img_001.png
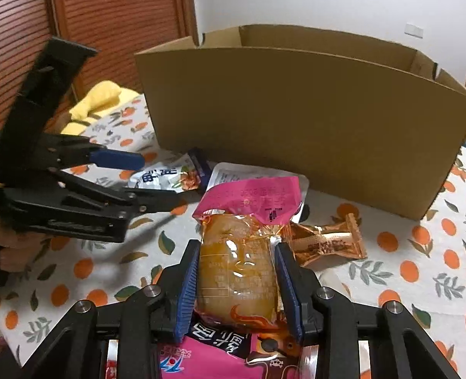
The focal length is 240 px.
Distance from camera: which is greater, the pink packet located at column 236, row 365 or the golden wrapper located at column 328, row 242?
golden wrapper

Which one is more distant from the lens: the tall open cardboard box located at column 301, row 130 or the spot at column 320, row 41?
spot at column 320, row 41

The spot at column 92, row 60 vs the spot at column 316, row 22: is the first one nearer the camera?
yes

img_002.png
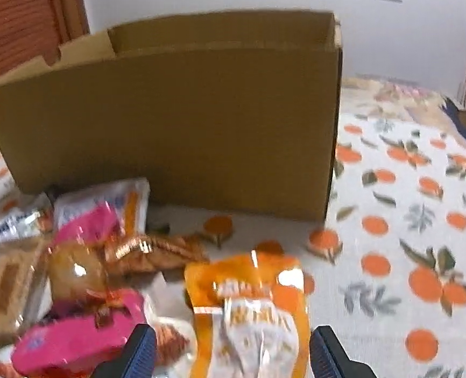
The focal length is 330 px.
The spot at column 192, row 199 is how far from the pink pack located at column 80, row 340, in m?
0.135

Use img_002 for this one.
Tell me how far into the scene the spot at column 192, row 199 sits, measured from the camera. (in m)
0.244

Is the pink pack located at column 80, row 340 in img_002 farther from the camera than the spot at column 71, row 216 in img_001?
yes

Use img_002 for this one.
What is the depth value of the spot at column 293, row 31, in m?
0.354

